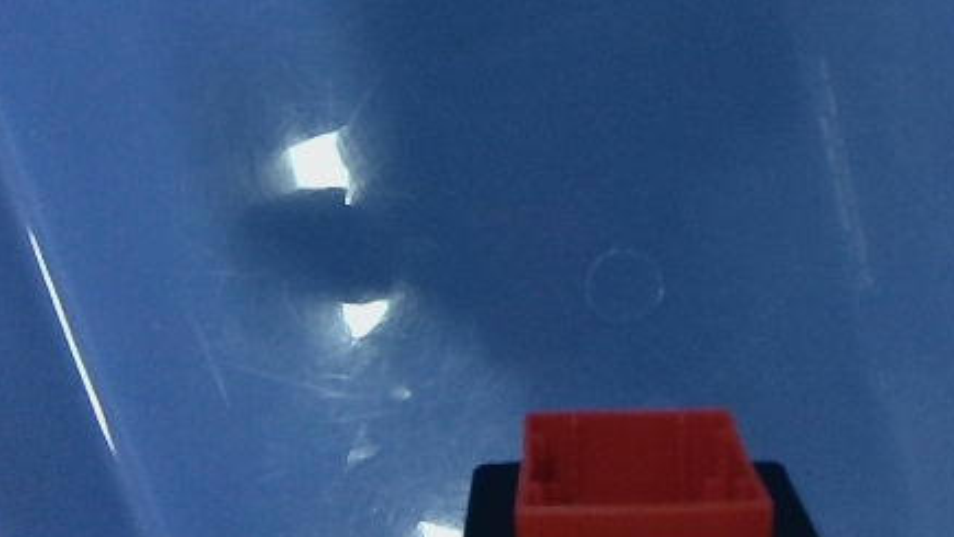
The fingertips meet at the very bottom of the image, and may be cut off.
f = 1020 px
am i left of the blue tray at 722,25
Yes.
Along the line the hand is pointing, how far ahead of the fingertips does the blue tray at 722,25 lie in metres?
Approx. 0.043 m.
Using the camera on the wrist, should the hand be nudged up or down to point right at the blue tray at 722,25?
Move the hand up.
